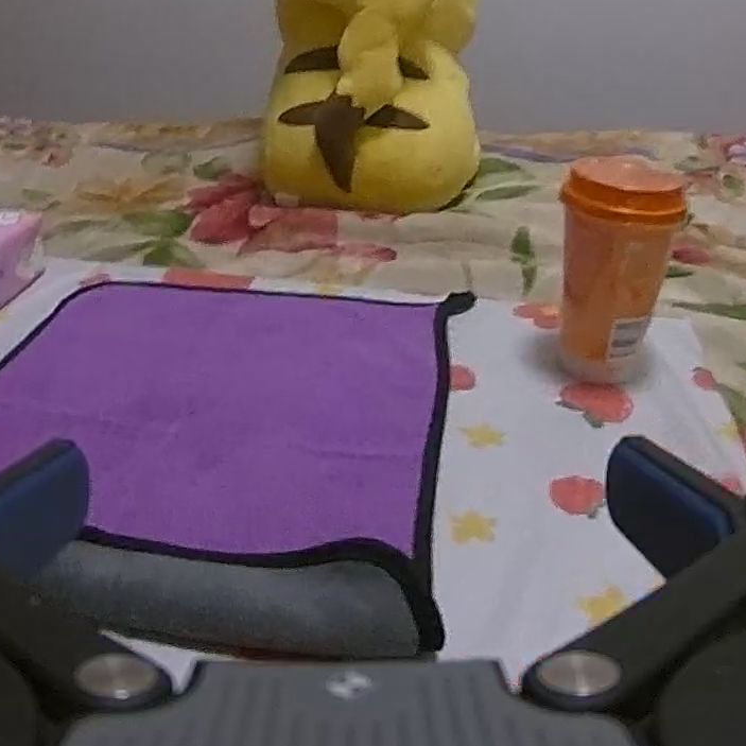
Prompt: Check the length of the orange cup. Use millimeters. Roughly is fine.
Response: 143

